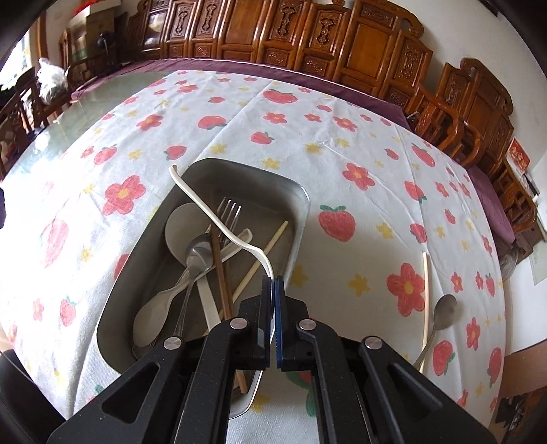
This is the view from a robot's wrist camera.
Check whether the steel fork at x=230, y=208 lies at a greater depth than the white ladle-shaped spoon at x=150, y=316. yes
Looking at this photo, would you say the wide pale rice paddle at x=179, y=227 is nearer to the camera than the spot at pixel x=95, y=170? yes
The dark brown chopstick at x=222, y=280 closer than 0.4 m to the lens? yes
what is distance of the tray at x=297, y=195 to the camera
Reply in plain English. It's 0.200 m away.
